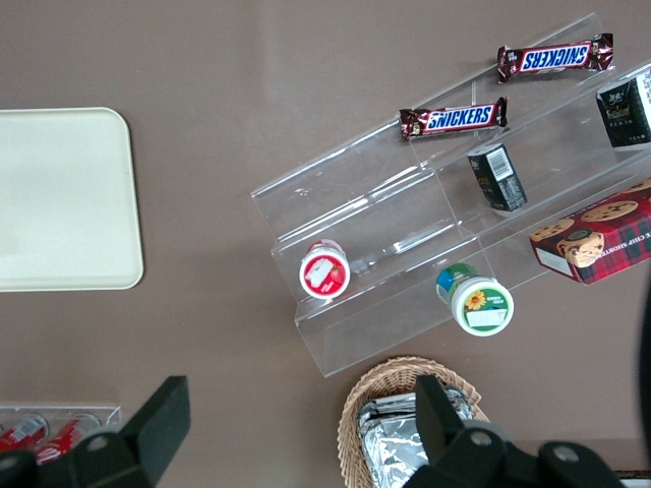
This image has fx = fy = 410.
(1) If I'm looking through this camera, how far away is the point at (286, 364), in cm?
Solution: 61.5 cm
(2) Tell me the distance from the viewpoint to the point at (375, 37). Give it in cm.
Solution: 53.1 cm
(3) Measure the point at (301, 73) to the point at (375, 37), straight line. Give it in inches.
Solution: 4.2 in
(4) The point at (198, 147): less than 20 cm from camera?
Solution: No
